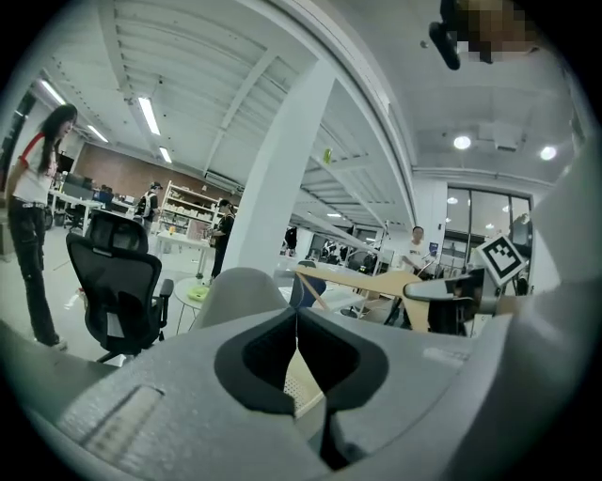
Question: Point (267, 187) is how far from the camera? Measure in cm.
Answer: Relative to the camera, point (267, 187) sits at a depth of 63.3 centimeters.

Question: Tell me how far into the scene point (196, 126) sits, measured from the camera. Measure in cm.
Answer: The camera sees point (196, 126) at a depth of 202.6 centimeters.

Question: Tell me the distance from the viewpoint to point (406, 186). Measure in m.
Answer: From the lens, point (406, 186) is about 2.359 meters away.

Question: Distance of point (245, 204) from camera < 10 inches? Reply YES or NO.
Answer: NO

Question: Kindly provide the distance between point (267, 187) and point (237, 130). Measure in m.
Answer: Going straight from point (267, 187) to point (237, 130) covers 2.503 meters.

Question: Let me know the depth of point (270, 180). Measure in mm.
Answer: From where the picture was taken, point (270, 180) is about 635 millimeters away.

